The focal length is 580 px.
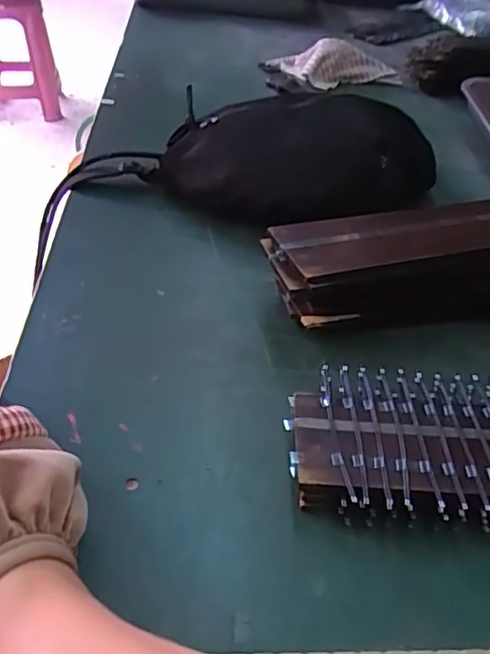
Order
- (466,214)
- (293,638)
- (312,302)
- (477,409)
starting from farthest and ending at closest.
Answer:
1. (466,214)
2. (312,302)
3. (477,409)
4. (293,638)

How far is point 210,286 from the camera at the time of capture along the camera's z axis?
18.75 inches

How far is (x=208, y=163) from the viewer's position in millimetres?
534

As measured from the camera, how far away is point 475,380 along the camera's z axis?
375mm

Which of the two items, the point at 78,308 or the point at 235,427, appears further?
the point at 78,308

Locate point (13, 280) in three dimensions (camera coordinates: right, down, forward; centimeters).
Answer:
(-95.8, -19.3, 242.8)

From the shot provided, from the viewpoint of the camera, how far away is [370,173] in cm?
53.4

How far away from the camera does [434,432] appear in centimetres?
33.6

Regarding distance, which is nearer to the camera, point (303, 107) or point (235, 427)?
point (235, 427)

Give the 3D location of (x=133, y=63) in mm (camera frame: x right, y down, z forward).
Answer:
(-156, -367, 820)

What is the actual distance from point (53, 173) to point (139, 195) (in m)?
1.650

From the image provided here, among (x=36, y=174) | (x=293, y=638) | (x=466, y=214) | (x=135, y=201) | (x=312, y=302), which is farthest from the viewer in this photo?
(x=36, y=174)

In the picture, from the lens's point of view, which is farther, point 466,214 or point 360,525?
point 466,214

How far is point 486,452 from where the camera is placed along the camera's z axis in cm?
32.8

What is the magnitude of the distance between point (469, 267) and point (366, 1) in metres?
0.893

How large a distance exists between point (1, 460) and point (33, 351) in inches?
7.00

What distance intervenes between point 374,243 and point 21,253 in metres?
2.182

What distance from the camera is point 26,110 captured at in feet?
7.195

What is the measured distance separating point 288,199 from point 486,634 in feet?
1.210

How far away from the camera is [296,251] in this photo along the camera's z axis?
0.406m

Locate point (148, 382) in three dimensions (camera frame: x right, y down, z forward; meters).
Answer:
(-0.063, 0.036, 0.383)

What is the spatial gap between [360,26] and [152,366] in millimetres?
1015

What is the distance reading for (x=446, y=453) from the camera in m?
0.324
